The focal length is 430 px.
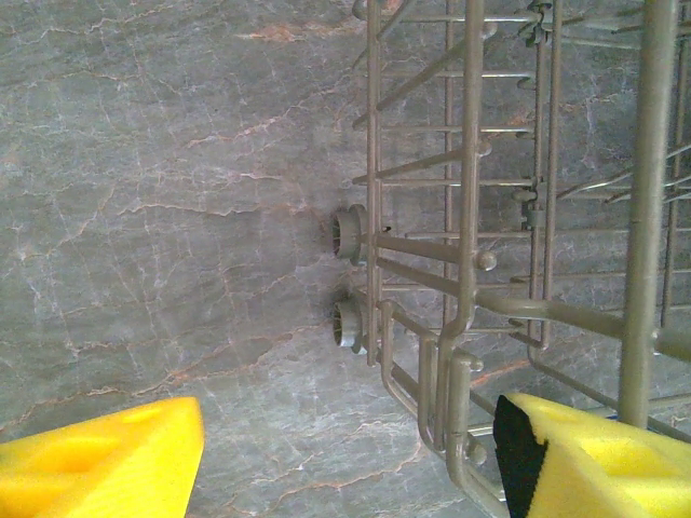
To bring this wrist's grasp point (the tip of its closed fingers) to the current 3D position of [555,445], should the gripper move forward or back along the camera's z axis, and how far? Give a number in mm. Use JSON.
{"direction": "back", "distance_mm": 25}

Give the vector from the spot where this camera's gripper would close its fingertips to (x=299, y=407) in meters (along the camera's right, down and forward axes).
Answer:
(-0.027, 0.059, 0.176)

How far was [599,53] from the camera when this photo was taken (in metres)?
0.30

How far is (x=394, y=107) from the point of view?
267mm

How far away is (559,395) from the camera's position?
0.32 metres

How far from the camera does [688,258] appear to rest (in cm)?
33.4

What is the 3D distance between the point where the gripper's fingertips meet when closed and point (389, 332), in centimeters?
8.1

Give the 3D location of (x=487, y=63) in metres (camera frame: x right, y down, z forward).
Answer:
(0.097, -0.130, 0.279)

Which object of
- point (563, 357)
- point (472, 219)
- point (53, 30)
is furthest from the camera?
point (563, 357)

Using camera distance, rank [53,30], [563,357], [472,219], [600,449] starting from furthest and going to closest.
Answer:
[563,357], [53,30], [472,219], [600,449]

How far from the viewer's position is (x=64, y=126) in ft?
0.74

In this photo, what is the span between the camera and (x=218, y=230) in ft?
0.81

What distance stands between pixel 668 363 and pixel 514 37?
0.28 metres

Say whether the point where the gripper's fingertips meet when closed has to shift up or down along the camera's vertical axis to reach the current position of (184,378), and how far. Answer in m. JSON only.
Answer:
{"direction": "down", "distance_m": 0.036}

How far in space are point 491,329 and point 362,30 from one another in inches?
8.37

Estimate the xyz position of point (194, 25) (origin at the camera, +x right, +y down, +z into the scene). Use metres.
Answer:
(-0.081, -0.131, 0.235)

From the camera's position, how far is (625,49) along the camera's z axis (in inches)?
11.96

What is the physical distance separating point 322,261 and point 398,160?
0.266 ft

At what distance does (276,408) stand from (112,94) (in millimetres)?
205

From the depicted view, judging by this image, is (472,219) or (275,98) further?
(275,98)

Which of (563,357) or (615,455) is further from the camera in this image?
(563,357)

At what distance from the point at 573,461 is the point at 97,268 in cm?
24.3

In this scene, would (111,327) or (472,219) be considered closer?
(472,219)

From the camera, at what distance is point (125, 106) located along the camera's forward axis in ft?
0.76

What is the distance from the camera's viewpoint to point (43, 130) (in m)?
0.22

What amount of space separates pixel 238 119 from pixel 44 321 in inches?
6.10

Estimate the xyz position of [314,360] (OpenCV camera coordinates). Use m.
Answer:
(-0.016, 0.064, 0.269)
